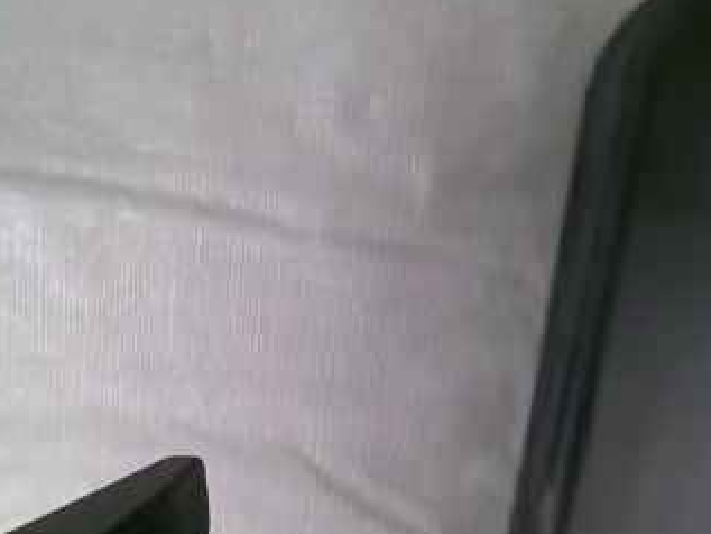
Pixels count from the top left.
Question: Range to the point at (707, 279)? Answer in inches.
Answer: ~5.7 in

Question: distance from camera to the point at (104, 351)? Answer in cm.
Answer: ~16.3 cm

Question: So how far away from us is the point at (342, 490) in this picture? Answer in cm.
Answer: ~16.4 cm

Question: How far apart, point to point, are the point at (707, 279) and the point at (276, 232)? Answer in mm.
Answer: ~75 mm

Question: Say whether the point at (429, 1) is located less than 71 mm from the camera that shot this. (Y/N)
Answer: N

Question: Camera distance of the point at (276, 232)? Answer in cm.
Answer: ~15.4 cm

